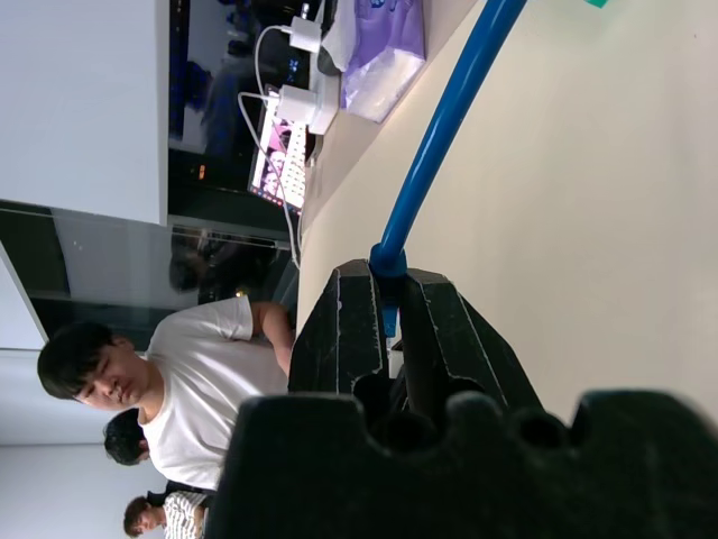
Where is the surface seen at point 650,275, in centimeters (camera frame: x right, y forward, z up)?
(11.1, 16.3, -0.2)

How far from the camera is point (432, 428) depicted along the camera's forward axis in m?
0.062

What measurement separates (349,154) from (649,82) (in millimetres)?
382

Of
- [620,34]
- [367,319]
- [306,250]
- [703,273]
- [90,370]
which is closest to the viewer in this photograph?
[367,319]

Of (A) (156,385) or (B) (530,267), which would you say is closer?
(B) (530,267)

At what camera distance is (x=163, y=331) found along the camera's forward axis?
39.56 inches

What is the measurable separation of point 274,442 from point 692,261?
16.0cm

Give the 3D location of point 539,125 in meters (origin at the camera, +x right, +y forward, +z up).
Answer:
(0.097, 0.229, 0.075)

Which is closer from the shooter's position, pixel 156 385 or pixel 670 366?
pixel 670 366

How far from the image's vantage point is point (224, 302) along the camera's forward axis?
3.397ft

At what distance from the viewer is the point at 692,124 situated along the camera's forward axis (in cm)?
15.6

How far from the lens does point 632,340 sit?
167 mm

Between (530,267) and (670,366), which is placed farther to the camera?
(530,267)

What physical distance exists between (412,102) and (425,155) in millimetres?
323

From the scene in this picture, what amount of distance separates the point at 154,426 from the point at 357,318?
3.426ft

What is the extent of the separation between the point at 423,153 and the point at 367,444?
2.04 inches

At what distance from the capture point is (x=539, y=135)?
0.747 ft

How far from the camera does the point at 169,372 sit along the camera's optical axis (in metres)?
0.970

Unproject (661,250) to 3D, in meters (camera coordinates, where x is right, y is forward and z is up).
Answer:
(0.113, 0.160, 0.007)

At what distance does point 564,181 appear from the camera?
209 millimetres

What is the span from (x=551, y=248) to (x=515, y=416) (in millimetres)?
165

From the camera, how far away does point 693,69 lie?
0.517 feet

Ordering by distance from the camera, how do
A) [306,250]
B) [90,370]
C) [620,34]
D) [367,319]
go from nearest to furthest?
1. [367,319]
2. [620,34]
3. [306,250]
4. [90,370]
